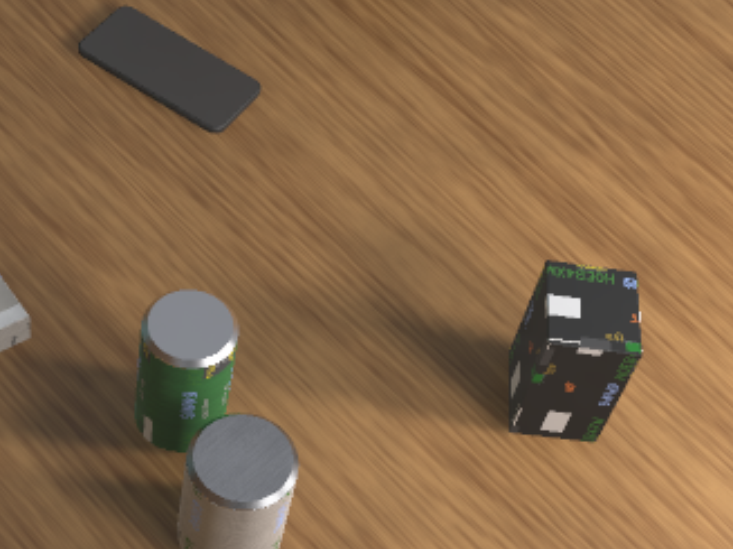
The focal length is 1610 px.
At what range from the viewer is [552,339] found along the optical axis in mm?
1142

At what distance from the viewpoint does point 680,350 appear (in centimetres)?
131.4

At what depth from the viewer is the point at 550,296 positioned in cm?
116.5

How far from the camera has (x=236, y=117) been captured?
1.384 metres

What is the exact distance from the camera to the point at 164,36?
4.650 ft

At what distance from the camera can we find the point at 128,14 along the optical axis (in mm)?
1426

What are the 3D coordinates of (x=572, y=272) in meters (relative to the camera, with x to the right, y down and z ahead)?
(0.152, -0.002, 1.182)

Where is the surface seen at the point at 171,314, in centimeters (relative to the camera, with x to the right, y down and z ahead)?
(-13.3, 2.8, 110.9)

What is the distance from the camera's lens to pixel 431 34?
1.484m

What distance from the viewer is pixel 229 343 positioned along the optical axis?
1104 mm
